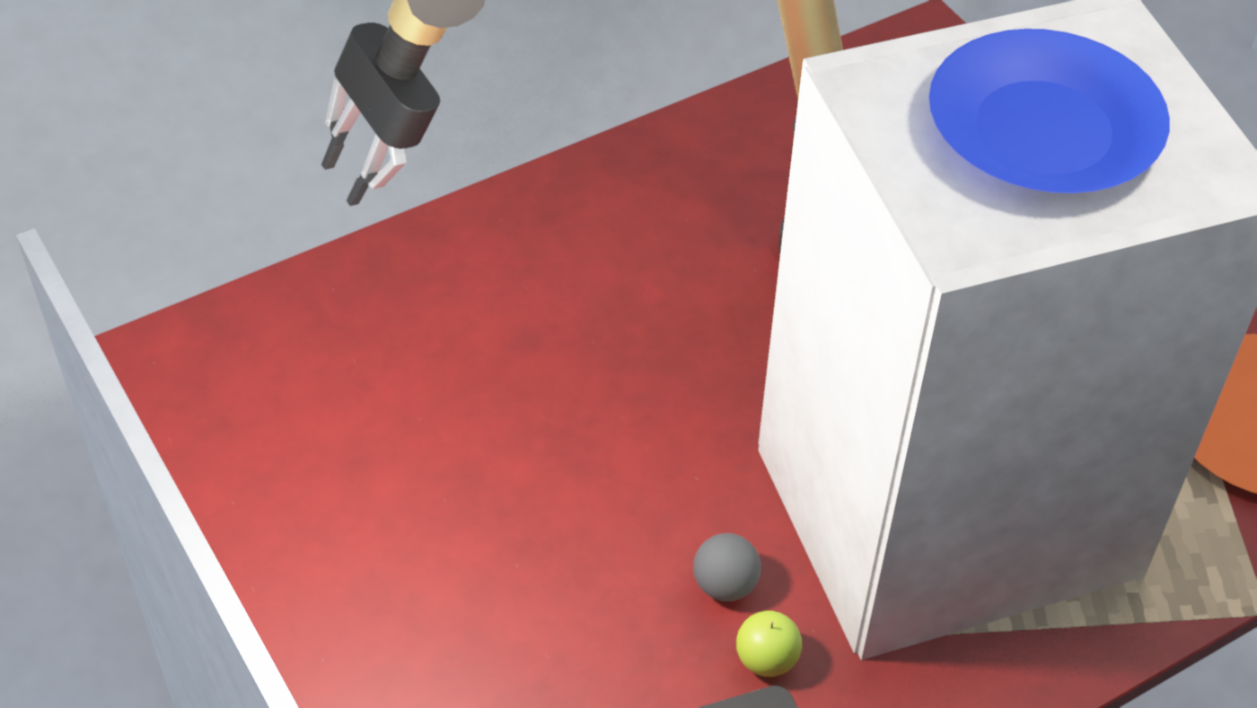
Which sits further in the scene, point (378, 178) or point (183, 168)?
point (183, 168)

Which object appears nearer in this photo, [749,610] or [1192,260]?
[1192,260]

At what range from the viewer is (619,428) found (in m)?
2.025

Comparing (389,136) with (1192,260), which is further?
(389,136)

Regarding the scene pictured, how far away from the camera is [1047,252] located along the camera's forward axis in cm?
146.4

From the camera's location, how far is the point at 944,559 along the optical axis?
175.0 cm

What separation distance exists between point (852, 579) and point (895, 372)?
0.315 metres

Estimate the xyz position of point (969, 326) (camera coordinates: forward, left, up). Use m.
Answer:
(1.480, -0.266, 0.021)

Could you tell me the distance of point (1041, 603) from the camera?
1.883 metres

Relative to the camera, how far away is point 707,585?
1854mm

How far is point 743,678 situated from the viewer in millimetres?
1833

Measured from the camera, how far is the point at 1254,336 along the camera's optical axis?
6.889ft

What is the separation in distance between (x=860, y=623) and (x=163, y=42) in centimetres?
237.2

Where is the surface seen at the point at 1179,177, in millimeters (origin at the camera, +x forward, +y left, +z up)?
(1520, -441, 141)

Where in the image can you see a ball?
(726,567)

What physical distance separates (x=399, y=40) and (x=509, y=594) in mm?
552

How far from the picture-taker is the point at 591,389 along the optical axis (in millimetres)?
2058

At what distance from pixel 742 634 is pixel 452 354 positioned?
0.488m
